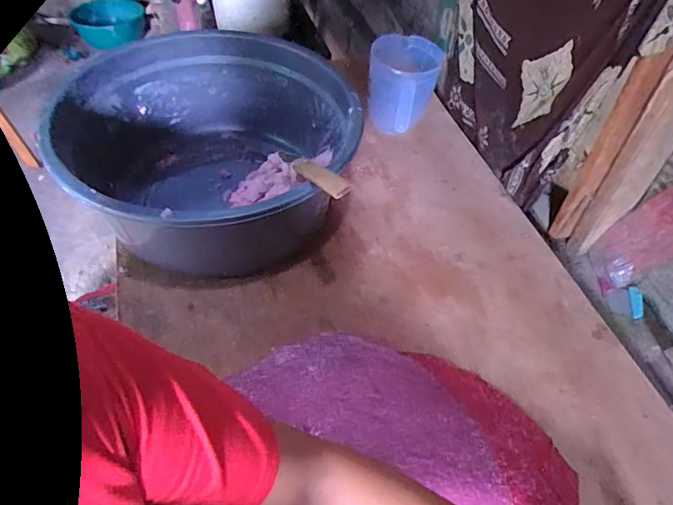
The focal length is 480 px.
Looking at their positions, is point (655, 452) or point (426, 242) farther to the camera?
point (426, 242)

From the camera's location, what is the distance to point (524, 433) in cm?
55.2

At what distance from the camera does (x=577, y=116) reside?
2.231ft

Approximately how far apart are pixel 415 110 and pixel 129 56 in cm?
46.4

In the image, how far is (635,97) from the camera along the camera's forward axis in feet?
2.105

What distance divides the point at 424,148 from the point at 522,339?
423mm

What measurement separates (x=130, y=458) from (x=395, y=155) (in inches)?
29.05

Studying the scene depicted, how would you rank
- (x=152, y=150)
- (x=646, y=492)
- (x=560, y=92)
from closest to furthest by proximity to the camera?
(x=646, y=492) < (x=560, y=92) < (x=152, y=150)

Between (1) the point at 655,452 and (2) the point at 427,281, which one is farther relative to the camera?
(2) the point at 427,281

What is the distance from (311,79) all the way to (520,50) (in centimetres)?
34.8

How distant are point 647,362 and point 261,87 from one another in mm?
752

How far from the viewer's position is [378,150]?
2.892ft

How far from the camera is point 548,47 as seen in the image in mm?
713

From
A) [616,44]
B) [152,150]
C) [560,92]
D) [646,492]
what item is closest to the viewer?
[646,492]

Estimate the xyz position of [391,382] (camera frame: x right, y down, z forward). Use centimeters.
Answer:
(6.7, 15.7, 57.8)

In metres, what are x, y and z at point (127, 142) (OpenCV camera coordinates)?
(-0.330, -0.173, 0.757)

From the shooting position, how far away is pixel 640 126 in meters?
0.672

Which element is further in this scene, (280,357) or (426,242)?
(426,242)

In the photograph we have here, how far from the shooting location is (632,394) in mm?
600

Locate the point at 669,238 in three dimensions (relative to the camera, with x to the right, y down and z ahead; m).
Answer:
(0.515, -0.021, 0.743)

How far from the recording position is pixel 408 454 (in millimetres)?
532

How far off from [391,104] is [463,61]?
0.206 meters

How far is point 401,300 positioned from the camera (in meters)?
0.680
